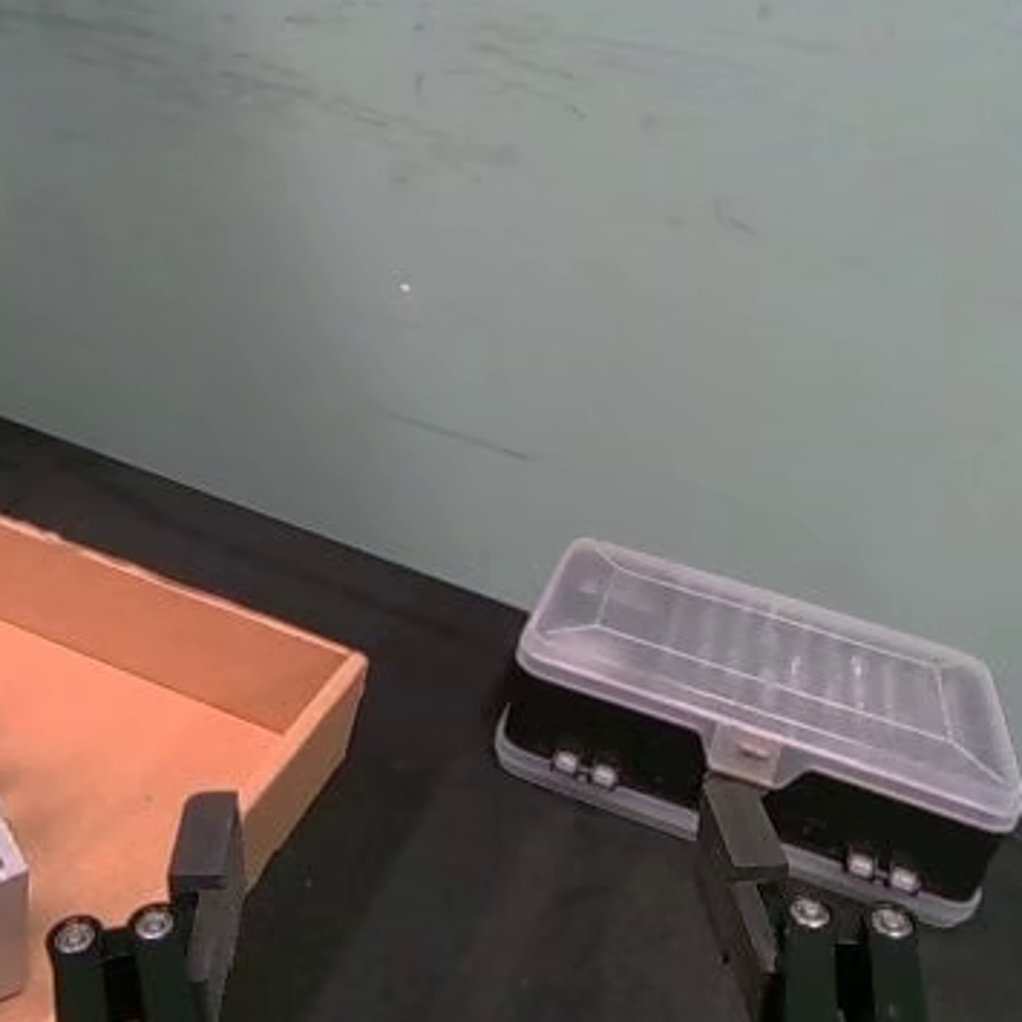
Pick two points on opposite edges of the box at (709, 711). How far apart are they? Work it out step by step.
Real size ~ 15.3 cm
Endpoints: (519, 650), (1021, 811)
Size in the image = sqrt((1021 - 519)**2 + (811 - 650)**2) = 527 px
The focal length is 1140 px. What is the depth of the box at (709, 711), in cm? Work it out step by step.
Distance from the camera = focal length * real size / size in the image = 1140 * 15.3 / 527 = 33.1 cm
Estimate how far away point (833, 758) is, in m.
0.34
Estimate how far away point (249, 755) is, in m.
0.36
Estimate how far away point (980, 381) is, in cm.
62.5
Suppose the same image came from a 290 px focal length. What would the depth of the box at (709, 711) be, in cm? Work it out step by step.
Distance from the camera = focal length * real size / size in the image = 290 * 15.3 / 527 = 8.4 cm
